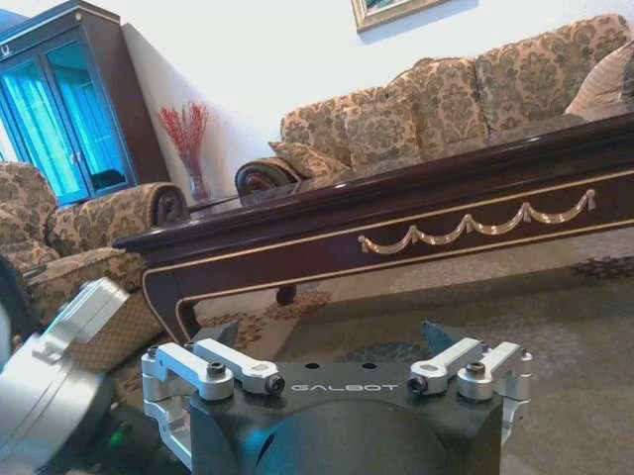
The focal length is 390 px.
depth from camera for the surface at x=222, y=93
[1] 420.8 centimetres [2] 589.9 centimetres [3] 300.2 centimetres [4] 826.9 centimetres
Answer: [3] 300.2 centimetres
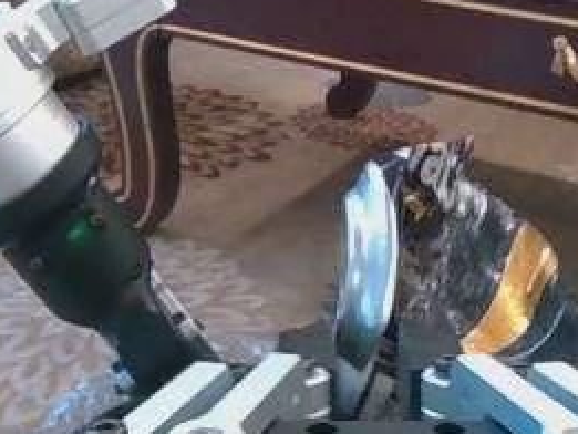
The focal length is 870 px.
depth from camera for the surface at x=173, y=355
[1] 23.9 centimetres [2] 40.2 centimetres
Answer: [2] 40.2 centimetres
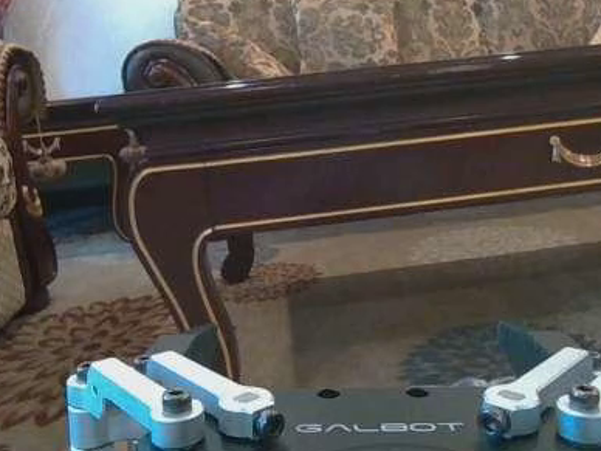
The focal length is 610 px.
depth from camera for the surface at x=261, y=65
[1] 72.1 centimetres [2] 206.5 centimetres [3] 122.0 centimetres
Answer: [2] 206.5 centimetres
